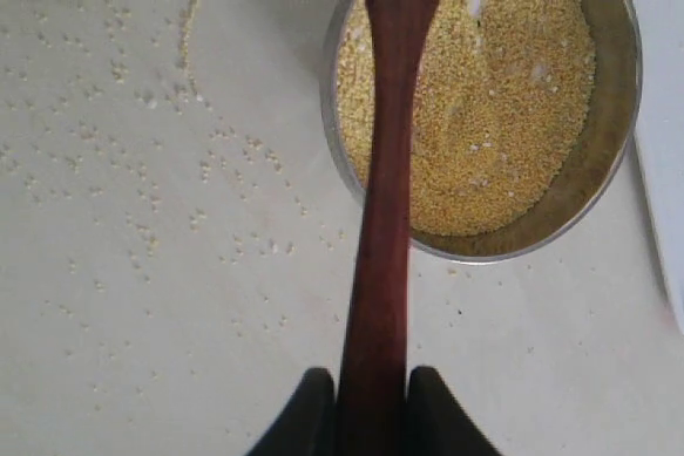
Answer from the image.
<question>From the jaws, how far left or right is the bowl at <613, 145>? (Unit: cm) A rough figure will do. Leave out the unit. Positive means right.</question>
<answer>11</answer>
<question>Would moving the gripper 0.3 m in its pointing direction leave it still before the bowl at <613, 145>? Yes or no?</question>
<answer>No.</answer>
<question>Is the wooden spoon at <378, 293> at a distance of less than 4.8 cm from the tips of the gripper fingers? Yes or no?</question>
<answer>Yes.</answer>
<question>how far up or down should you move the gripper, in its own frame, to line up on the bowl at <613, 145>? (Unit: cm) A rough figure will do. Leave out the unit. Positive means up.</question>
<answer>3</answer>
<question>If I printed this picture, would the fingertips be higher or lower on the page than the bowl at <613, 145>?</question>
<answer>Lower.</answer>
